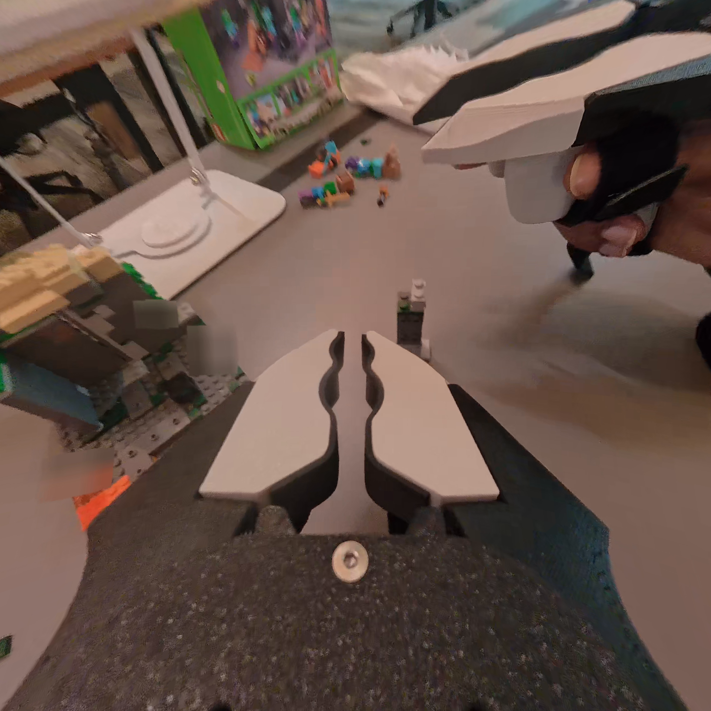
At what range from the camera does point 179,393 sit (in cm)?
20.8

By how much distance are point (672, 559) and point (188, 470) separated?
0.226 meters

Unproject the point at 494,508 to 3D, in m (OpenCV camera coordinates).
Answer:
(0.029, 0.032, 0.062)

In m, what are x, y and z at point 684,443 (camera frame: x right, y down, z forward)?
(0.194, 0.052, 0.176)

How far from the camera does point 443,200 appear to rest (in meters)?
0.320

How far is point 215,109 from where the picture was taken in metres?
0.399

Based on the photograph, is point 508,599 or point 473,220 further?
point 473,220

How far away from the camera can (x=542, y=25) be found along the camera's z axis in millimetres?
131

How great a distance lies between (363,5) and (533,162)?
511.5 cm

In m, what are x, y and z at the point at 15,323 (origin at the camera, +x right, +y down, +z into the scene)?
(-0.187, -0.018, 0.164)

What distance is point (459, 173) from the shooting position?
343mm

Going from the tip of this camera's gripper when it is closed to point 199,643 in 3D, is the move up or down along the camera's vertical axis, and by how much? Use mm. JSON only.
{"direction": "down", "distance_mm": 48}

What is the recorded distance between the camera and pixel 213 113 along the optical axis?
40.8cm

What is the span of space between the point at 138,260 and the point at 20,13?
175 mm

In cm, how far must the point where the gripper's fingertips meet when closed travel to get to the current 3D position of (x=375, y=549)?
10.2

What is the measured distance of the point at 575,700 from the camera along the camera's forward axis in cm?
3.7

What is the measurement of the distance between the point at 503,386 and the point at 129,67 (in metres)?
4.510

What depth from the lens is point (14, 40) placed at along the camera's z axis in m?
0.180

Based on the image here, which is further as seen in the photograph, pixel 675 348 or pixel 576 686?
pixel 675 348

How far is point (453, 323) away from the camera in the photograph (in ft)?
0.781

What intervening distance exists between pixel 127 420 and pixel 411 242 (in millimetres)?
281

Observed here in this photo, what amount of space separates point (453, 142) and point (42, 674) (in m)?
0.172

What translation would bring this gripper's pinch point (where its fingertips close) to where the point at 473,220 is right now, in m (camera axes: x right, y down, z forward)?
(0.119, -0.126, 0.155)

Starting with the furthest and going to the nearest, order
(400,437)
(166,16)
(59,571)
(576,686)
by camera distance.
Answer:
(166,16) → (59,571) → (400,437) → (576,686)

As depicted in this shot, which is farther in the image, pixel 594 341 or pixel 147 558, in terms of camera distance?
pixel 594 341

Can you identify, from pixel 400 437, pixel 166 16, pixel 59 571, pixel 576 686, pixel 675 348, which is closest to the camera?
pixel 576 686

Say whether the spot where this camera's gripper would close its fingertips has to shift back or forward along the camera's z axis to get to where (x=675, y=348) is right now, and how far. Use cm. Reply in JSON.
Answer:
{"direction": "forward", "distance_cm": 6.3}
